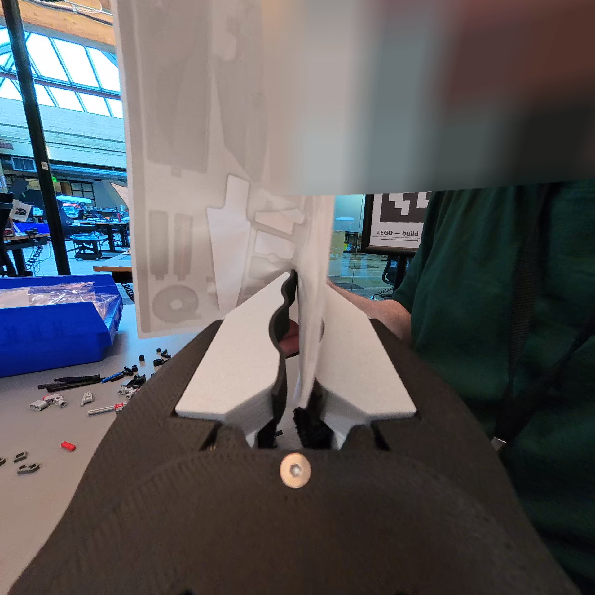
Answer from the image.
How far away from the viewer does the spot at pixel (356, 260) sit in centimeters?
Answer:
488.3
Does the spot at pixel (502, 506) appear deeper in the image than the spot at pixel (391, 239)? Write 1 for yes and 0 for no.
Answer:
0
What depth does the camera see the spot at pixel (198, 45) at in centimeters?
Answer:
8.6
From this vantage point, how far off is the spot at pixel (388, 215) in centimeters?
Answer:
71.1
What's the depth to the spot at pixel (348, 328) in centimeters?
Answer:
9.0
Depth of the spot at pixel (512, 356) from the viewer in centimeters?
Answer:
21.1
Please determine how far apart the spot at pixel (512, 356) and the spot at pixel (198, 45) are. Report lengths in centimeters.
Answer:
28.4
